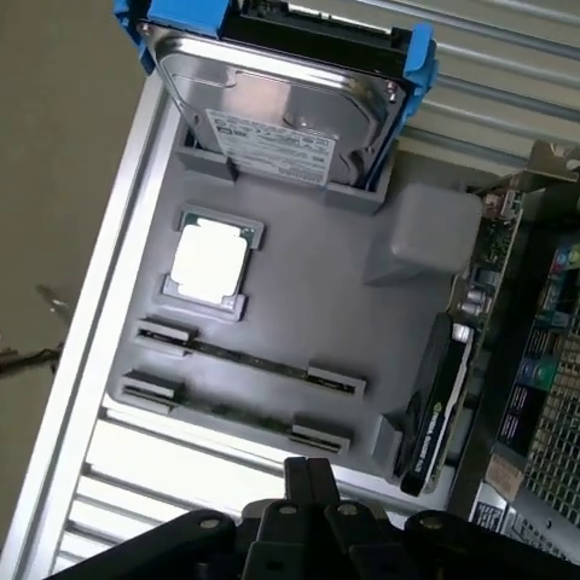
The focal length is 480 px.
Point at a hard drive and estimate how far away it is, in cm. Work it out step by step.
Location: (305, 97)
Opposite edges: (155, 68), (409, 113)
Size in the image = √((409 - 155)² + (113 - 68)²) = 258 px
Real size ≈ 10.0 cm
Depth = focal length · real size / size in the image = 480 · 10.0 / 258 = 18.6 cm
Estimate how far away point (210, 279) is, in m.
0.295
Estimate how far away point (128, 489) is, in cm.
32.1
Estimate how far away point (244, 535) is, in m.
0.104
